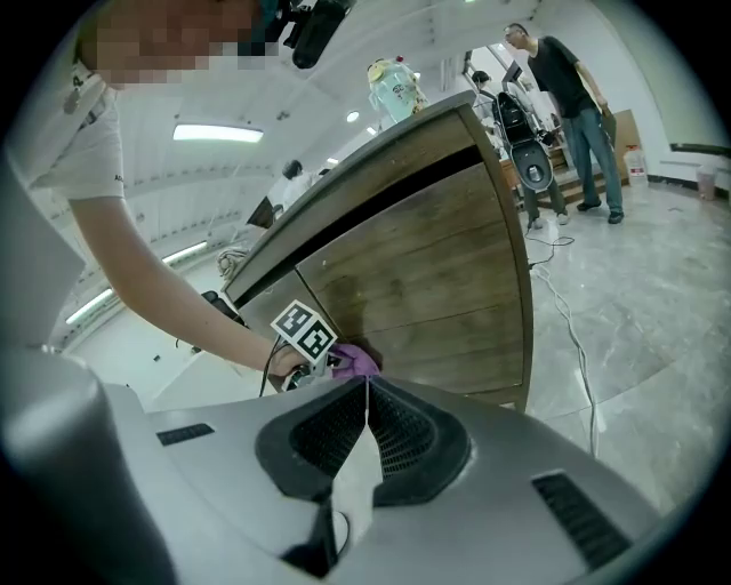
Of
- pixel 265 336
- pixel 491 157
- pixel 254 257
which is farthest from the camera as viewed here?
pixel 265 336

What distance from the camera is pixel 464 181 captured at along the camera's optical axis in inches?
7.08

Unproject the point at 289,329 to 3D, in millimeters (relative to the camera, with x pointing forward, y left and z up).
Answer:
(255, 121, -61)

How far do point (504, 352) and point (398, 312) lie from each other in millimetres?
227

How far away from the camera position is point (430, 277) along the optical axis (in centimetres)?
26.0

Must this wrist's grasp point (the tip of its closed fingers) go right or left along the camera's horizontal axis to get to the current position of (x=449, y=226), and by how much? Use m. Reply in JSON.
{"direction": "right", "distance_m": 0.120}

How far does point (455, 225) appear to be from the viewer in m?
0.211

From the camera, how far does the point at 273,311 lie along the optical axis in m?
0.448

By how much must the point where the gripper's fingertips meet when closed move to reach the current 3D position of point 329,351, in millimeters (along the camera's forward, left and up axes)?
(210, 64, -62)

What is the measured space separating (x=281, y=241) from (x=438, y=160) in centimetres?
30.3

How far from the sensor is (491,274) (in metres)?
0.222

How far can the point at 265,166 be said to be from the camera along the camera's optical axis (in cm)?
271.1

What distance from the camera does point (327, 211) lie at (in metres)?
0.260

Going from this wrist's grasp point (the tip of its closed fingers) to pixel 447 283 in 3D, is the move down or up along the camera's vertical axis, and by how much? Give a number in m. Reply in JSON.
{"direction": "up", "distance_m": 0.064}

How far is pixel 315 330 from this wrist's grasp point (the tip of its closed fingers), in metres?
0.178

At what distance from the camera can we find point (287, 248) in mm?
323

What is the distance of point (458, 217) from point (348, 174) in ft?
0.537

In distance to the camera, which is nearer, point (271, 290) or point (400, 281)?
point (400, 281)

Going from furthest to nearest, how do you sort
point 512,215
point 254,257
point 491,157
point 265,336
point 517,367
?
point 265,336 > point 254,257 > point 517,367 > point 512,215 > point 491,157

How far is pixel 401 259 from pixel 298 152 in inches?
159.11

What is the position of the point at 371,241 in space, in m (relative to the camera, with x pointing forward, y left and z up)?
(0.265, -0.008, 0.077)

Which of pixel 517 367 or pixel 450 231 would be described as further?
pixel 517 367

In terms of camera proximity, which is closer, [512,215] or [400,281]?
[512,215]

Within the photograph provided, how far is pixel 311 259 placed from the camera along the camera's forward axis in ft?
1.058

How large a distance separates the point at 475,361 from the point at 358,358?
255mm

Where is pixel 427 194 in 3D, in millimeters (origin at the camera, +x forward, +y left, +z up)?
(204, -81, 127)

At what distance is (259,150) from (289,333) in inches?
140.77
